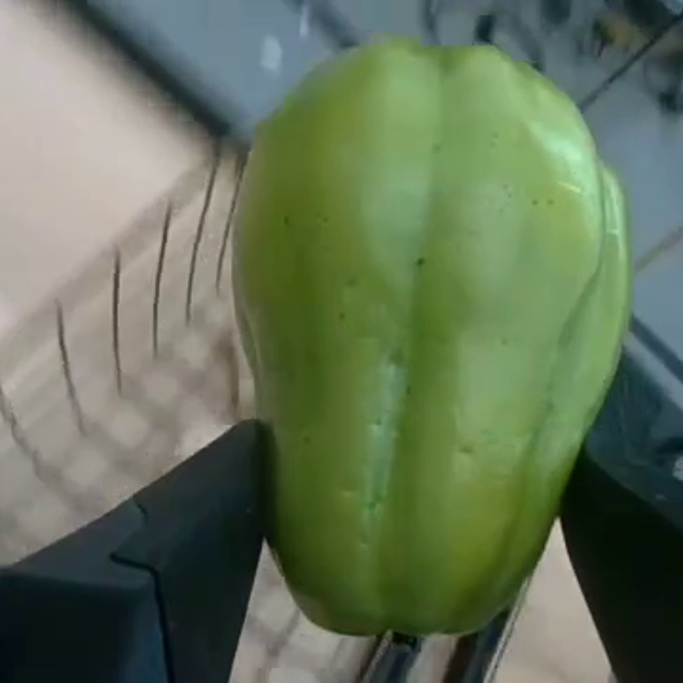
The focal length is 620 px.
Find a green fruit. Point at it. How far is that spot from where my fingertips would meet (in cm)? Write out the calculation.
Where the fingertips would meet: at (423, 448), depth ≈ 10.9 cm
Green fruit: at (433, 239), depth ≈ 8.4 cm
Forward = object depth - fingertip depth = 8.4 - 10.9 = -2.5 cm
Right of the fingertips ≈ -0.1 cm
Down from the fingertips ≈ -3.3 cm
Straight-line distance = sqrt(forward^2 + right^2 + down^2) = sqrt((-2.5)^2 + (-0.1)^2 + (-3.3)^2) = 4.1 cm
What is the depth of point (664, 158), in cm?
232.8
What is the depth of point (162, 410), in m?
0.337
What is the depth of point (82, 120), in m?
0.359
